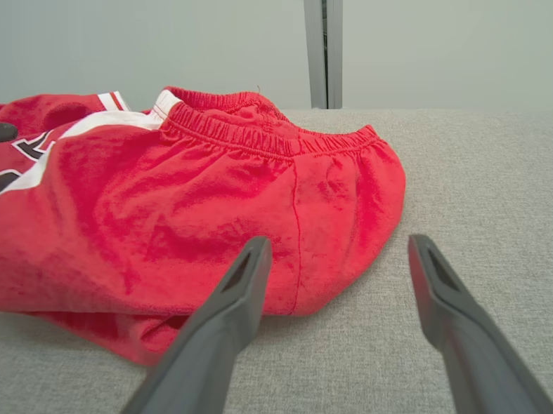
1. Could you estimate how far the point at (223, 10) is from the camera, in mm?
746 millimeters from the camera.
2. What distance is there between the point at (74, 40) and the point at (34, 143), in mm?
The distance is about 713 millimeters.
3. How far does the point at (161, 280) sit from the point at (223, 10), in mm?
I'd say 719 millimeters.
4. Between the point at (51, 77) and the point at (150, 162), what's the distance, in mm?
approx 871 millimeters
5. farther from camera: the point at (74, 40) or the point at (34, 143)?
I think the point at (74, 40).
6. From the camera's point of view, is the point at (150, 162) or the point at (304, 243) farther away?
It's the point at (150, 162).
